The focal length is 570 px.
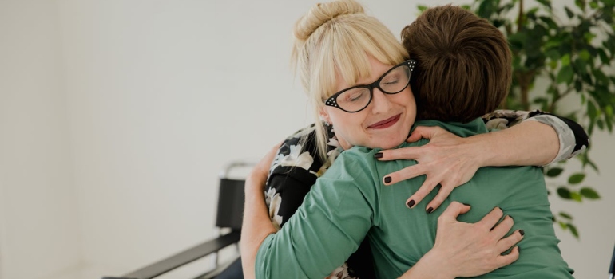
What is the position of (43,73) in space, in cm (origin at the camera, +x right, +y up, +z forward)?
(-161, 40, 345)

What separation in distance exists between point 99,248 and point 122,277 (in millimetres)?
2348

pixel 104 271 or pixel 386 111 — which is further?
pixel 104 271

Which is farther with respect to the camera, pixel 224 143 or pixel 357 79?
pixel 224 143

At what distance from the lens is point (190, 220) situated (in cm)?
338

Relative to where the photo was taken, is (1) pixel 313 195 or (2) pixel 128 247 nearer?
(1) pixel 313 195

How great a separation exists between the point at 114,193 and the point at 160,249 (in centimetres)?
48

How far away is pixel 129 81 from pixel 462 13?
259cm

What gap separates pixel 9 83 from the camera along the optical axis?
322 cm

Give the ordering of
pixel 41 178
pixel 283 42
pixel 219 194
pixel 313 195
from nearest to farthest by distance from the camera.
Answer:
pixel 313 195 < pixel 219 194 < pixel 283 42 < pixel 41 178

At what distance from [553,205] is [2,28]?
3.03 metres

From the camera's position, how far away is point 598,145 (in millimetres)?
2453

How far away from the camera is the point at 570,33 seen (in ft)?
6.59

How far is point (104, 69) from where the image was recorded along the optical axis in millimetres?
3473

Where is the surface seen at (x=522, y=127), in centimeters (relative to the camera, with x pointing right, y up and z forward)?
(52, 3, 136)

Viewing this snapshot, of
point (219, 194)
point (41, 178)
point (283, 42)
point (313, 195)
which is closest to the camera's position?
point (313, 195)

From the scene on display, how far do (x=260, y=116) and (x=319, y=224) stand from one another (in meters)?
1.98

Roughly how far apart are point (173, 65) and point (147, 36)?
24 cm

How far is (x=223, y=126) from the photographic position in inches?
125

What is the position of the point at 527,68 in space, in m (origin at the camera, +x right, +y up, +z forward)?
(0.80, 0.26, 2.05)

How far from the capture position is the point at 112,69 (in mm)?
3447

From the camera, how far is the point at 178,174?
3367mm

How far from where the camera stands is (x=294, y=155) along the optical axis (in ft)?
4.54
